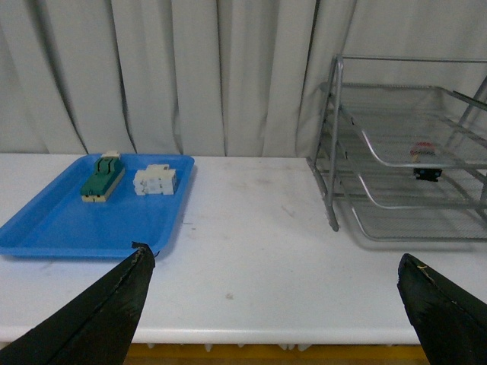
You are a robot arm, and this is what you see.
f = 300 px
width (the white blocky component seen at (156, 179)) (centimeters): 8.1
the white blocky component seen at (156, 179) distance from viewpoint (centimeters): 60.3
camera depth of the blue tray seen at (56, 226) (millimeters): 527
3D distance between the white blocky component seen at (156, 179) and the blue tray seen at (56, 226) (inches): 7.5
